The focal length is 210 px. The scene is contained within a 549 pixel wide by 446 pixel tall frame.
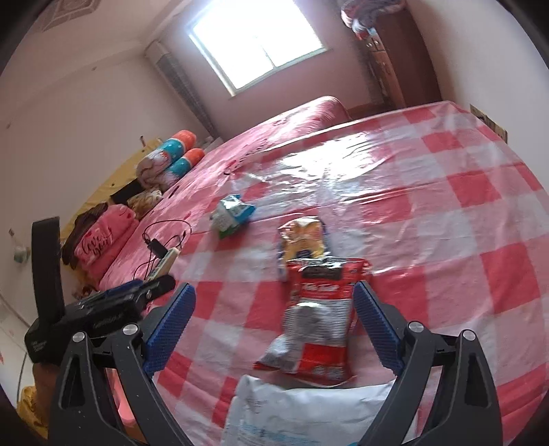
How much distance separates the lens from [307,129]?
880 mm

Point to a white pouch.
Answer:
(309, 412)

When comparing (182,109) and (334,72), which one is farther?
(182,109)

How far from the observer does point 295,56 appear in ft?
6.379

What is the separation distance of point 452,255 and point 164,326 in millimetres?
206

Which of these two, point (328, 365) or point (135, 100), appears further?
point (135, 100)

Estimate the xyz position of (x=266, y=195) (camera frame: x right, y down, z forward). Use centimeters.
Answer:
(-1.7, -5.6, 36.5)

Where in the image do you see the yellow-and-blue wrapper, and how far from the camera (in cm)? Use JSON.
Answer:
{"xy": [302, 240], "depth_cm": 22.4}

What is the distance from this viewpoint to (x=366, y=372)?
113 mm

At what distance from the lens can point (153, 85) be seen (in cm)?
221.6

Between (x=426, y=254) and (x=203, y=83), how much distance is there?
129.16 inches

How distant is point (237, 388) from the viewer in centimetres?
14.1

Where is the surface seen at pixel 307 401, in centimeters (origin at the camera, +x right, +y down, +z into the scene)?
(2.0, 11.3, 10.1)

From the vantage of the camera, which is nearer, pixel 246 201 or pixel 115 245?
pixel 246 201

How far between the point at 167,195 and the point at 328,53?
228.0 cm

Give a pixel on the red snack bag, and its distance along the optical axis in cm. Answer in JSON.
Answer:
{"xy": [316, 309], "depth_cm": 15.0}

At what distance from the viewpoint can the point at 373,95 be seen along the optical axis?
189.3 cm

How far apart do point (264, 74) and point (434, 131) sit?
267.8 cm

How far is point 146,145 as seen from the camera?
2.171m

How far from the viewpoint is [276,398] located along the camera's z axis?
113mm
